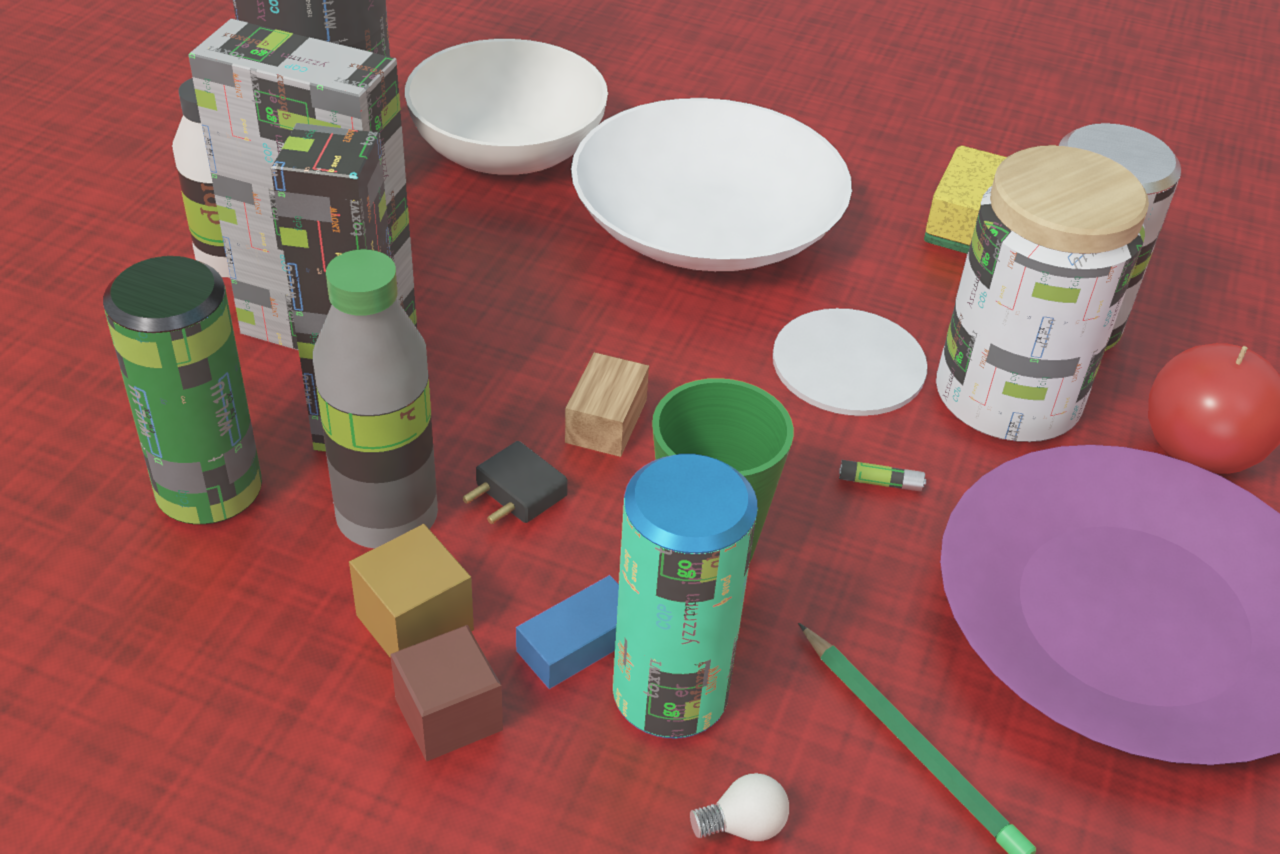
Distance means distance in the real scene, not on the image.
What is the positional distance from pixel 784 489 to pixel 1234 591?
0.229m

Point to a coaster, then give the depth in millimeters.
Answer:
[849,362], 833 millimeters

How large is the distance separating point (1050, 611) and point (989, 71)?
0.523 metres

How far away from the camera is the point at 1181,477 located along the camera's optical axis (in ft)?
2.487

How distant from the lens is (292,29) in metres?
0.820

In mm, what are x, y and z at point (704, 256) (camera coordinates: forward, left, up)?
(842, -37, 99)

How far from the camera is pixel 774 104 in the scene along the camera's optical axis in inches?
40.84

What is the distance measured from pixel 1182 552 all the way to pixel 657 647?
304 millimetres

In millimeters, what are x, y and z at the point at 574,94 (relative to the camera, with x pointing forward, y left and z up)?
(992, 45, 228)

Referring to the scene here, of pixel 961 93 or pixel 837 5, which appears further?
pixel 837 5

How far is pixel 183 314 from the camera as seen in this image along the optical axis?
63.7 centimetres

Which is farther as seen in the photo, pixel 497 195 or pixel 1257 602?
pixel 497 195

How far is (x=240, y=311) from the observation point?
819mm

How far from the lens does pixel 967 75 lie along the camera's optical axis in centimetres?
107.9

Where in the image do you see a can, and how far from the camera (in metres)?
(681, 592), 0.574 metres

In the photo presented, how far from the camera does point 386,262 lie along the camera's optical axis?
2.089 feet

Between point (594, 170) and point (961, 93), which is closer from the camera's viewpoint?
point (594, 170)

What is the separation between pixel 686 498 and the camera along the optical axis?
572mm

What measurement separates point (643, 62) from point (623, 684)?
0.578m
